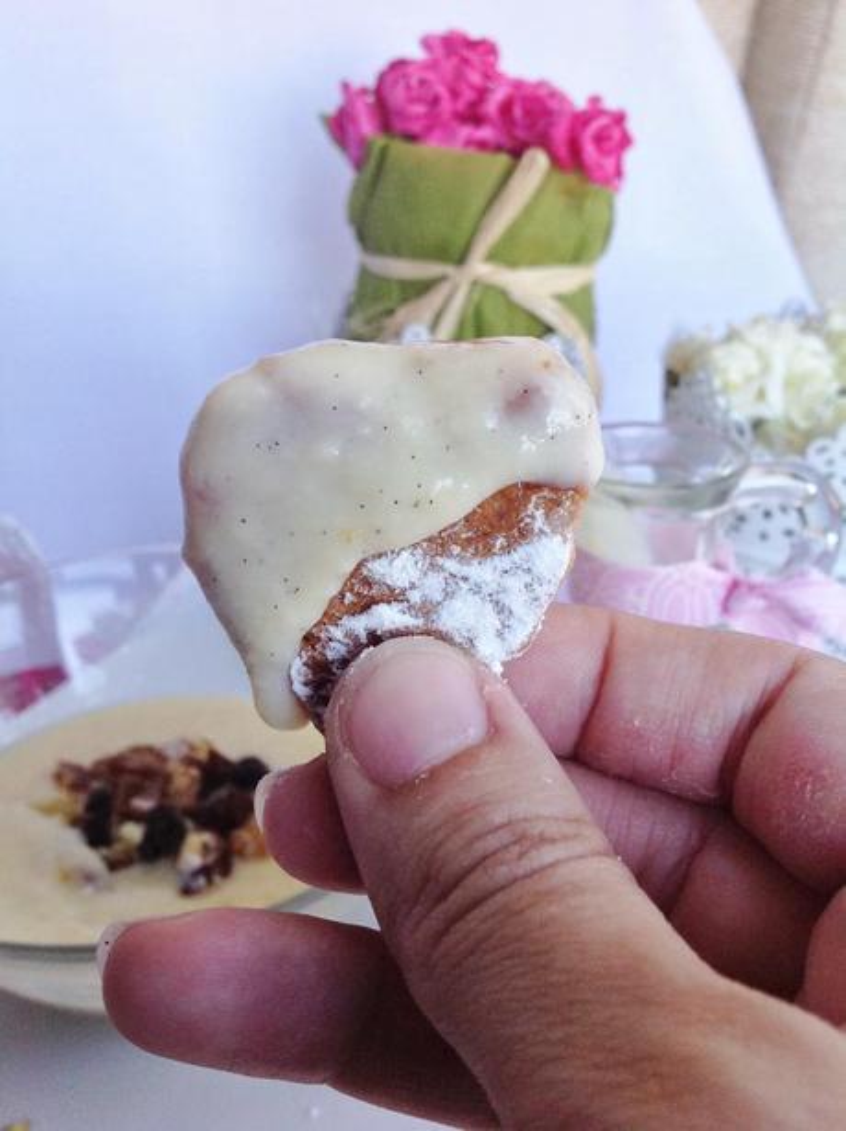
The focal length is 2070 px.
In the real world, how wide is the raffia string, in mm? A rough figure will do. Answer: roughly 64 millimeters
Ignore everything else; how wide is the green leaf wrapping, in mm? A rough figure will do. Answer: Around 72 millimeters across.
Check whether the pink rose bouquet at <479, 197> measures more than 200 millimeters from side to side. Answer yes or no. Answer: No
